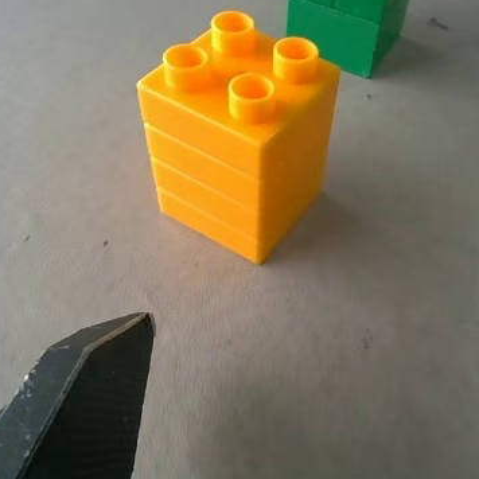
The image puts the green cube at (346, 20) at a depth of 0.167 m.
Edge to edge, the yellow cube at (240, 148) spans 0.050 m.
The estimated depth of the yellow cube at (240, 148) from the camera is 0.111 m.
